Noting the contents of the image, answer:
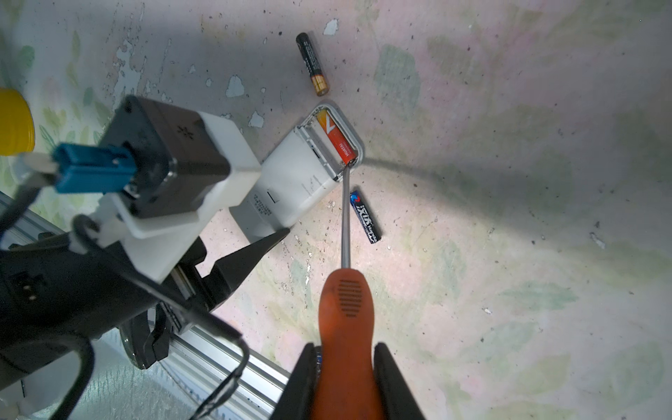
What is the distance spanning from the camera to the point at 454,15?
0.509 ft

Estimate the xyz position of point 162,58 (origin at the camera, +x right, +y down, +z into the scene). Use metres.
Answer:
(-0.183, -0.154, 0.241)

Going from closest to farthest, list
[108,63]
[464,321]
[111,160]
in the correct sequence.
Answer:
[111,160] < [464,321] < [108,63]

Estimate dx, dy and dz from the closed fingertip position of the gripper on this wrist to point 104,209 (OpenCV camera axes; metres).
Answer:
(-0.096, -0.055, 0.002)

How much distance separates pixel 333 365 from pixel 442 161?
14.9 cm

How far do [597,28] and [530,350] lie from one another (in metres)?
0.196

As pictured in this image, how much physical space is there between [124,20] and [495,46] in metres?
0.353

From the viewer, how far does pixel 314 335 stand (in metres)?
0.236

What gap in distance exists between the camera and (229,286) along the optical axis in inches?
6.12

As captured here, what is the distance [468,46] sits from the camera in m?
0.155

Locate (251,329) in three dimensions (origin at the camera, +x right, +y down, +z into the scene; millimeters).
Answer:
(-102, 115, 265)

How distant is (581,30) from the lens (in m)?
0.137

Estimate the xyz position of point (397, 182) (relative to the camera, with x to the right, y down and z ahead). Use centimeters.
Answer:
(4.3, -2.8, 18.5)

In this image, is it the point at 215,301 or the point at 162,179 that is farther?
the point at 215,301

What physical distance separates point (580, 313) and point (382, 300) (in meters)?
0.135

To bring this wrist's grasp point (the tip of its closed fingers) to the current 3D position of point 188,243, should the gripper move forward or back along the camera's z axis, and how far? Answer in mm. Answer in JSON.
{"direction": "forward", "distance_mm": 24}

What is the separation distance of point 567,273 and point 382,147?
15.0 cm

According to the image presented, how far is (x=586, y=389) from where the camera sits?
0.167 m

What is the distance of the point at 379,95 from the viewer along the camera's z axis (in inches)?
7.03

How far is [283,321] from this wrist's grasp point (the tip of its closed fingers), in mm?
171

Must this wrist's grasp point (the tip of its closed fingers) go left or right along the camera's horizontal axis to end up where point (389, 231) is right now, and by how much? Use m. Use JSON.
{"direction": "right", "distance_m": 0.040}

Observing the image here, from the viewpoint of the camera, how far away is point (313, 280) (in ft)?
0.742

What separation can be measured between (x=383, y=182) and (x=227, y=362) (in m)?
0.274

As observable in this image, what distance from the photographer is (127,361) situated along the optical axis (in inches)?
14.25

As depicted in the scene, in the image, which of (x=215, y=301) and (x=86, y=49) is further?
(x=86, y=49)

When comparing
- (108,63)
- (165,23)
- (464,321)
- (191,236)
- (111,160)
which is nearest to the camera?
(111,160)

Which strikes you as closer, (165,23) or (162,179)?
(162,179)
